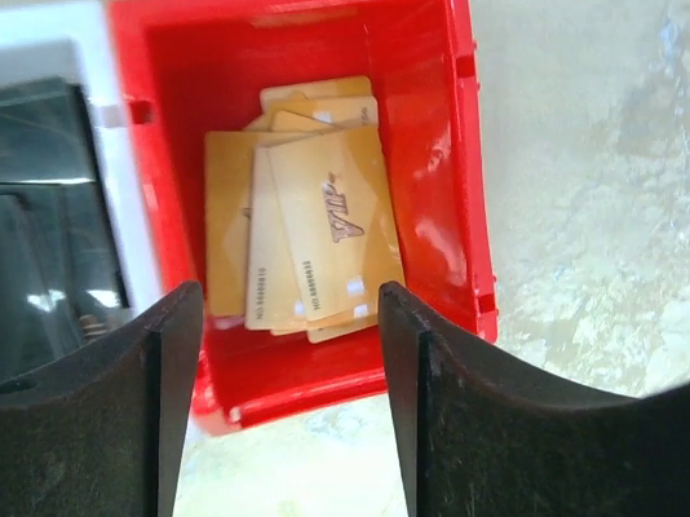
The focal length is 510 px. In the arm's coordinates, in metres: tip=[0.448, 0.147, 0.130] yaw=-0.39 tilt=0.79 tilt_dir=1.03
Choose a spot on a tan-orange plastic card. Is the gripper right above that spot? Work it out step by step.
Tan-orange plastic card: at (330, 176)
Where the gripper would land: (263, 251)
Offset right in the image ≈ 0.032 m
Offset up in the image ≈ 0.035 m
Image right, in the arm's axes = (cos(yaw), sin(yaw)) = (cos(-0.39), sin(-0.39)) = (0.925, -0.380)
Image up, in the arm's axes = (-sin(yaw), cos(yaw)) = (0.380, 0.925)
Move = offset right · image right + offset up · image up = 0.032 · (0.925, -0.380) + 0.035 · (0.380, 0.925) = (0.043, 0.020) m
Goal = tip + move = (0.448, 0.147) + (0.043, 0.020) = (0.491, 0.167) m
Length of the move = √(0.043² + 0.020²) = 0.047 m
Lined up (within 0.02 m)? 0.047 ≥ 0.02, so no
